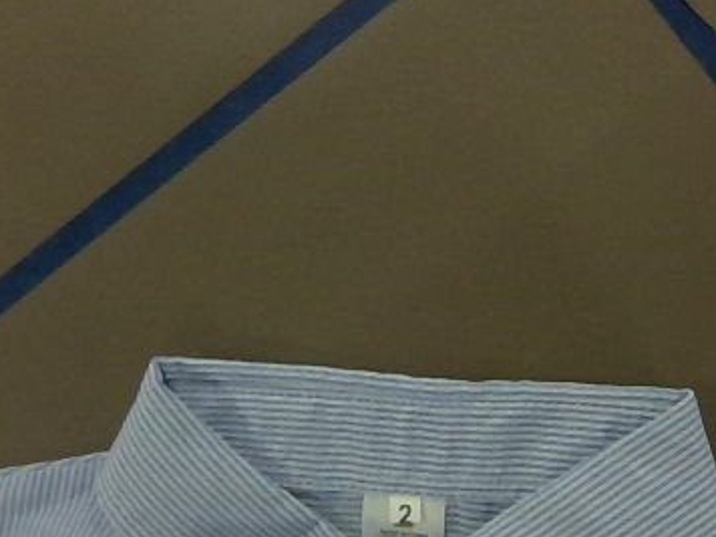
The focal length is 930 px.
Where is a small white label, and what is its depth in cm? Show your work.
Position in the image: (403, 525)
Edges: (363, 532), (443, 532)
Size in pixels = 443 - 363 = 80 px
Real size ≈ 2.5 cm
Distance from the camera = focal length × real size / size in pixels = 930 × 2.5 / 80 = 29.1 cm
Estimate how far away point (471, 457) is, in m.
0.28
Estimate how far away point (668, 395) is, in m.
0.27
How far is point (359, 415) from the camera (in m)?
0.29
